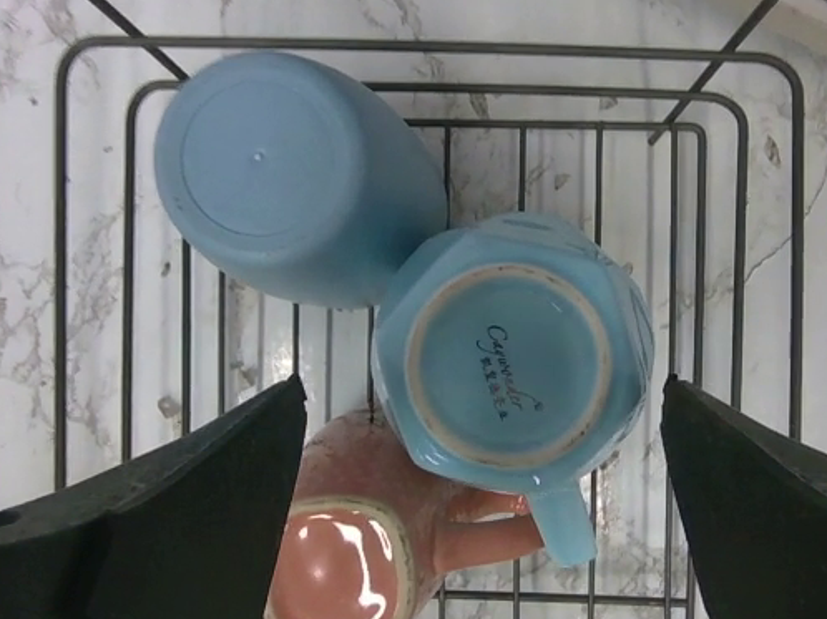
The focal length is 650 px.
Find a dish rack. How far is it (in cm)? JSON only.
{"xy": [668, 130], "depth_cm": 28.0}
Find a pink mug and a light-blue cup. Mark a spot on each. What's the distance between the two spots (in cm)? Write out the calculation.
Pink mug: pixel (377, 530), depth: about 17.1 cm
Light-blue cup: pixel (513, 346), depth: about 14.7 cm
Gap in the image plane: about 6.1 cm
Depth gap = 17.1 - 14.7 = 2.4 cm
Straight-line distance = sqrt(gap in the image plane^2 + depth gap^2) = sqrt(6.1^2 + 2.4^2) = 6.6 cm
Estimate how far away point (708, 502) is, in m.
0.118
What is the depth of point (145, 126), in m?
0.283
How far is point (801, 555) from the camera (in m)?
0.083
